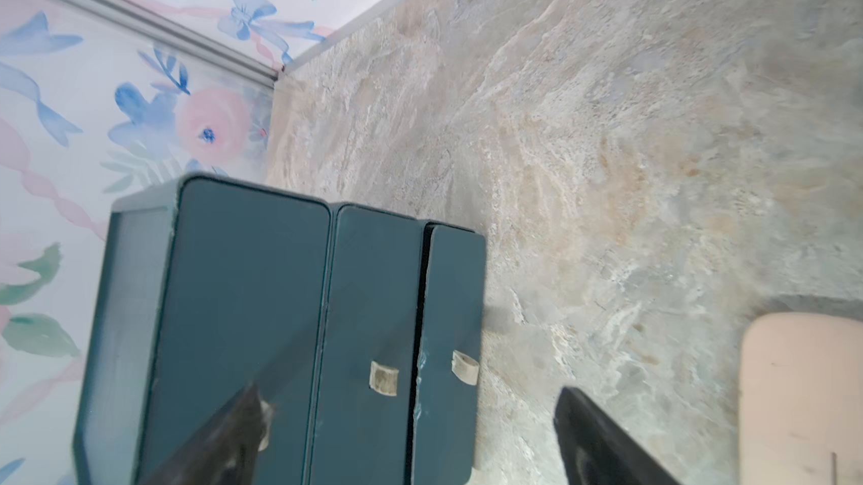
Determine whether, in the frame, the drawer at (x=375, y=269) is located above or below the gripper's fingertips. above
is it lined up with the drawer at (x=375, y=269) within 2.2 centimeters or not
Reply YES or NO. NO
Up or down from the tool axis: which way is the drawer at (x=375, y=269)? down
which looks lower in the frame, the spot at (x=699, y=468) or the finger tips the spot at (x=699, y=468)
